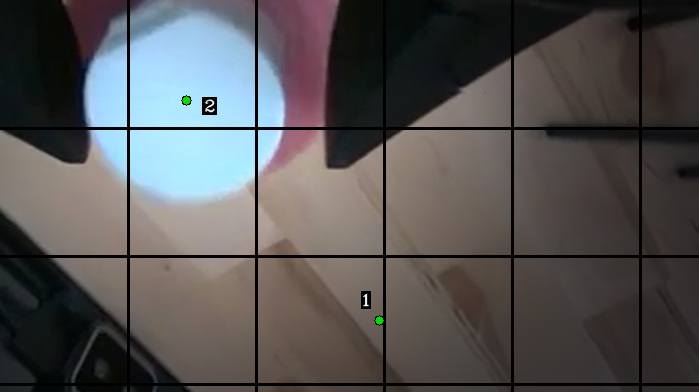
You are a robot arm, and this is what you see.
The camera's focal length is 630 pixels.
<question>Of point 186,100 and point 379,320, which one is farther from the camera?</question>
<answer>Point 379,320.</answer>
